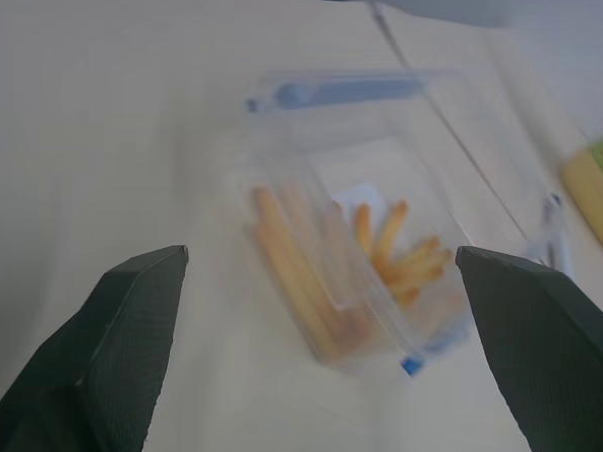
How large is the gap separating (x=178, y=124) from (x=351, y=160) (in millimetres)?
103

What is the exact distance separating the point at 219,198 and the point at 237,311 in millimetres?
50

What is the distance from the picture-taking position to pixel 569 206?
0.35 metres

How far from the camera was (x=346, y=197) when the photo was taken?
0.725 ft

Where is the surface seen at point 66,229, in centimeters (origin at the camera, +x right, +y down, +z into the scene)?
(-8.0, 0.1, 13.5)

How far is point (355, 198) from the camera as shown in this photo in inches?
8.83

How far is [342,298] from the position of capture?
183 millimetres

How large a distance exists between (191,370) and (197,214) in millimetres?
62

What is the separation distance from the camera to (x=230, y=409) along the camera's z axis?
140mm

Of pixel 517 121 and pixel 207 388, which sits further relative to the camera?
pixel 517 121

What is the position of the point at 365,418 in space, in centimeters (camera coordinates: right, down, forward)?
(2.7, 8.1, 16.6)

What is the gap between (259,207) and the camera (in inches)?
7.23

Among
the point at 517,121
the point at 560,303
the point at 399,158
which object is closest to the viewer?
the point at 560,303

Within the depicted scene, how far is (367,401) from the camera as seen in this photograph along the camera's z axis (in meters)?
0.17

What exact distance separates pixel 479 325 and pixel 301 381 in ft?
0.29

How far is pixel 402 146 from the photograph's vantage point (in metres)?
0.27

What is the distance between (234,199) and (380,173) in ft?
0.35

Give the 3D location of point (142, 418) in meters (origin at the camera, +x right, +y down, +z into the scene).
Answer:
(-0.029, 0.035, 0.072)

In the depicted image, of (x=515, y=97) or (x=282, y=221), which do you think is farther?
(x=515, y=97)

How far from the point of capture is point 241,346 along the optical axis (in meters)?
0.15

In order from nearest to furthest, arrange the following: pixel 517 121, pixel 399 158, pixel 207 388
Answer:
pixel 207 388 → pixel 399 158 → pixel 517 121

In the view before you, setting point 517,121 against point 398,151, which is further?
point 517,121
